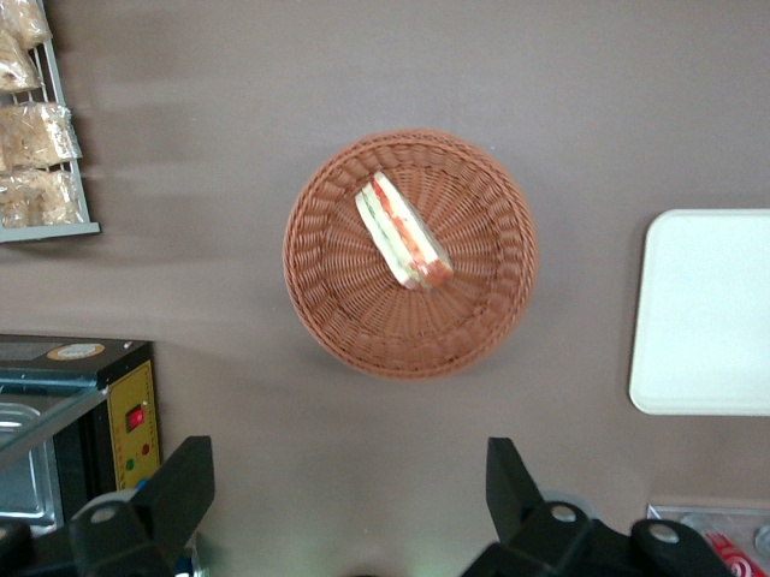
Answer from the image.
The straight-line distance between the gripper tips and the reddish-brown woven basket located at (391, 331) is forty-four centimetres.
